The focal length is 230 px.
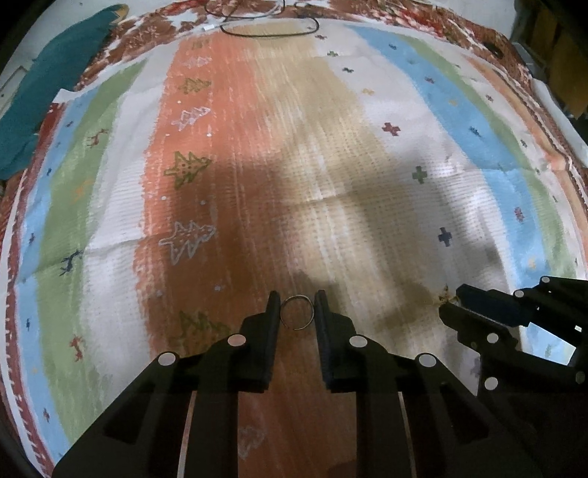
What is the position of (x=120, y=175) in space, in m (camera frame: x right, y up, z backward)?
(-0.162, 0.060, -0.163)

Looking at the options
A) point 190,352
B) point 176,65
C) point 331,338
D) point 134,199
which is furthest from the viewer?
point 176,65

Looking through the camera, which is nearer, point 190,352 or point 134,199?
point 190,352

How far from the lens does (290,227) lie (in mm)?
152

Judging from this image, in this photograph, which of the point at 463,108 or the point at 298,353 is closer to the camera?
the point at 298,353

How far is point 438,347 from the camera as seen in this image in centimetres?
12.5

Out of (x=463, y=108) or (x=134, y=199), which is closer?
(x=134, y=199)

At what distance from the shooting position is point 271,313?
96 mm

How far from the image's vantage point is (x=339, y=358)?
2.76 inches

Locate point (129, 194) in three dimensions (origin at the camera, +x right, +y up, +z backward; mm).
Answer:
(-140, 39, -155)

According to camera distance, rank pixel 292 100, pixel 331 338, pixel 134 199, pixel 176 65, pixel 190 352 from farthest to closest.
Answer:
pixel 176 65 > pixel 292 100 > pixel 134 199 > pixel 190 352 > pixel 331 338

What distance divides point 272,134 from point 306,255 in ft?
0.353

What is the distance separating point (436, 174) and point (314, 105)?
13.1 cm

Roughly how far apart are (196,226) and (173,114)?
0.139 meters

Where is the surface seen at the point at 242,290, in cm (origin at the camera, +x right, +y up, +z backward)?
(-3.1, -3.1, -13.5)

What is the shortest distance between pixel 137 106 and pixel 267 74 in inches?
6.51

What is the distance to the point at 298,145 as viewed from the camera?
176 millimetres

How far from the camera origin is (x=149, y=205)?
152 mm

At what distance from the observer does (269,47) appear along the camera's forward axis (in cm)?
23.8

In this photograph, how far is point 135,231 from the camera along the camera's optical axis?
0.144 meters

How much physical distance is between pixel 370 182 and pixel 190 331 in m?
0.164

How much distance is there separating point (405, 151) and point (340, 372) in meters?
0.186

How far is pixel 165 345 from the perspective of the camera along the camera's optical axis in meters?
0.118
